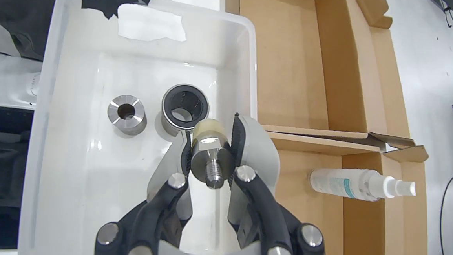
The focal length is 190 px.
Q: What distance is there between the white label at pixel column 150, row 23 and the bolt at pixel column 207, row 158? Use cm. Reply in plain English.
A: The real-world distance between the white label at pixel column 150, row 23 and the bolt at pixel column 207, row 158 is approximately 18 centimeters.
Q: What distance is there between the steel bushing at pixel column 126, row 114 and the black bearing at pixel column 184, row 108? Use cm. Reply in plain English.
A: The real-world distance between the steel bushing at pixel column 126, row 114 and the black bearing at pixel column 184, row 108 is approximately 7 centimeters.
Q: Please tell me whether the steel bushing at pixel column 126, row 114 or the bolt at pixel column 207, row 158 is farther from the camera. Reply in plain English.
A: Given the steel bushing at pixel column 126, row 114 and the bolt at pixel column 207, row 158, the farther one from the lens is the steel bushing.
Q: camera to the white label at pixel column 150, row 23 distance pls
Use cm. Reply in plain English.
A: Relative to the camera, the white label at pixel column 150, row 23 sits at a depth of 21 centimeters.
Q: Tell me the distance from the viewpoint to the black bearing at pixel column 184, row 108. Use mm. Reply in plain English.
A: The black bearing at pixel column 184, row 108 has a depth from the camera of 238 millimeters.
